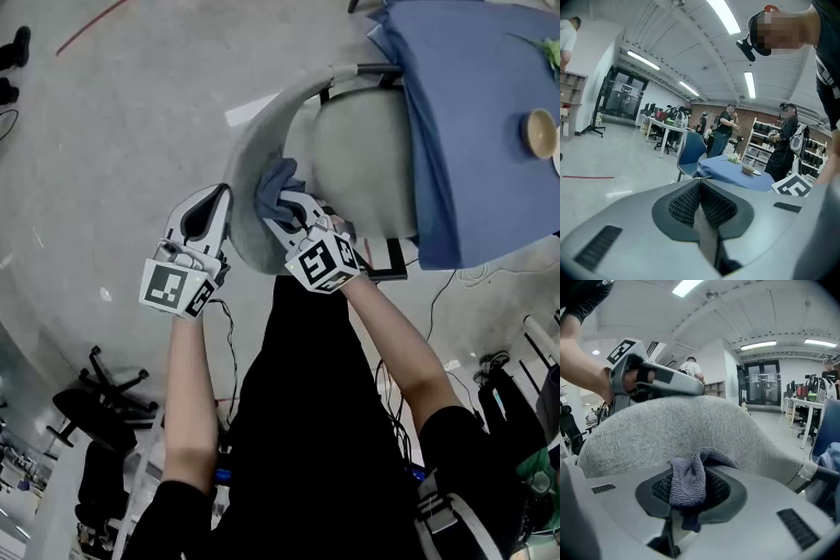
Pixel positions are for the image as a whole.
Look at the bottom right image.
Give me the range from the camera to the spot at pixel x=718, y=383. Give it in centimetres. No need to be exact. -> Around 266 cm
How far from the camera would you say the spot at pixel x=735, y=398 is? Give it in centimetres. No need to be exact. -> Around 313 cm
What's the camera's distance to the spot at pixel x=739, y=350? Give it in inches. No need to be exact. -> Around 118 in
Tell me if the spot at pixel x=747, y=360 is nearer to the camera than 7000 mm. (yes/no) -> Yes
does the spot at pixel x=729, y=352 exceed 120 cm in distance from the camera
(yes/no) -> Yes
